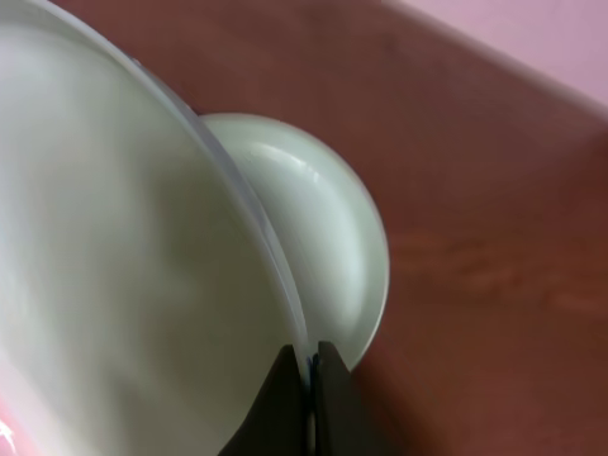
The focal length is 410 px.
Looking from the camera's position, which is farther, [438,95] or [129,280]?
[438,95]

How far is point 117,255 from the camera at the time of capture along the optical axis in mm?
123

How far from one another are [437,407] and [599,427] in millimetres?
199

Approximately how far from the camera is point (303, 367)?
0.264ft

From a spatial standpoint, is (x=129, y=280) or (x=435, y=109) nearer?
(x=129, y=280)

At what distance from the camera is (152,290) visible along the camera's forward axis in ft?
0.399

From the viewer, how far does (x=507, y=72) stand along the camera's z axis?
575 mm

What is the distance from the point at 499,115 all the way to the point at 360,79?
221 mm

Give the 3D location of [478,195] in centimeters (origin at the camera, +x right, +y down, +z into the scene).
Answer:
(19.0, -3.5, 45.0)

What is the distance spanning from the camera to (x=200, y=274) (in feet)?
0.388

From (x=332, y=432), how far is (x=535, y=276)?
454mm

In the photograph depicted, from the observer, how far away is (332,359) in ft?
0.266

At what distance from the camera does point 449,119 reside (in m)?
0.483

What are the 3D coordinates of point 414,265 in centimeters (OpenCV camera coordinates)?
(9.9, 3.3, 36.8)

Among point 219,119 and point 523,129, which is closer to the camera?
point 219,119

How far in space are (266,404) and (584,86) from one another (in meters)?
0.707

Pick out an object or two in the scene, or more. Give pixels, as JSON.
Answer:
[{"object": "held plate", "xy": [61, 241]}]

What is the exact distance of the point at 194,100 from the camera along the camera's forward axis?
1.074 ft
